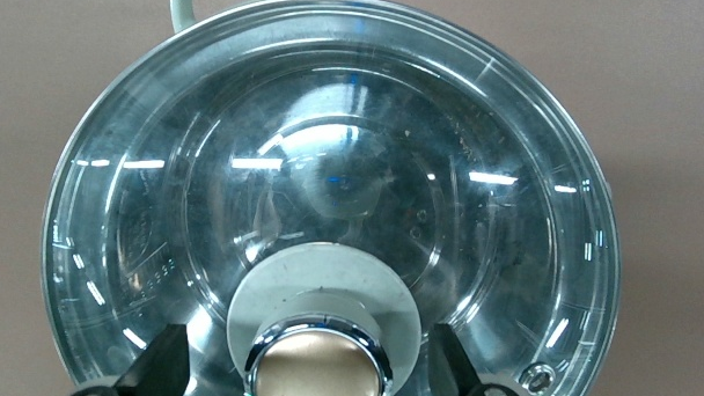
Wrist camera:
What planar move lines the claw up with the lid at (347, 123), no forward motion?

right by 1.5 centimetres, then up by 7.9 centimetres

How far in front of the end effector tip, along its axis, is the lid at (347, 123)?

5.4 centimetres

